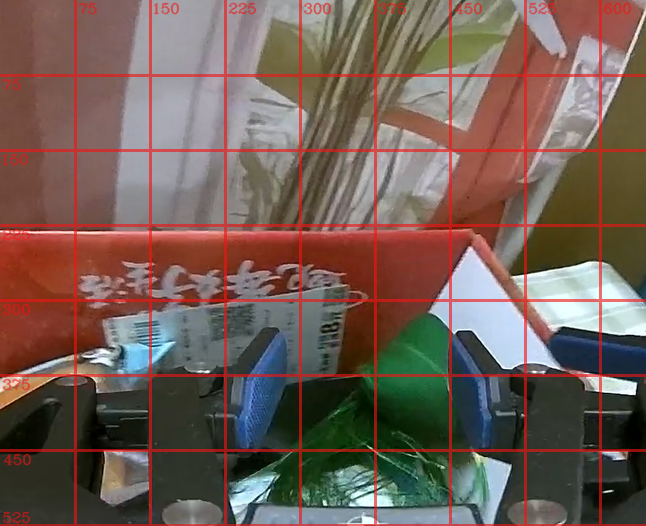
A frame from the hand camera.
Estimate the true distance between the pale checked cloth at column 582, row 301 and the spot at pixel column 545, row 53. 9.6in
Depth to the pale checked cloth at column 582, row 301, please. 20.9in
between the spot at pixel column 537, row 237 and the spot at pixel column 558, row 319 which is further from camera The spot at pixel column 537, row 237
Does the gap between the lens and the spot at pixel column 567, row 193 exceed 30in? No
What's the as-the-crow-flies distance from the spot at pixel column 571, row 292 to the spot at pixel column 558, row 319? 2.1in
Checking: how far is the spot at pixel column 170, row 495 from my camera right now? 2.6in
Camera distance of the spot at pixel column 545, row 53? 17.2in
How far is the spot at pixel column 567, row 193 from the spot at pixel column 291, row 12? 14.7in
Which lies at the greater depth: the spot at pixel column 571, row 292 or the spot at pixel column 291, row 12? The spot at pixel column 571, row 292
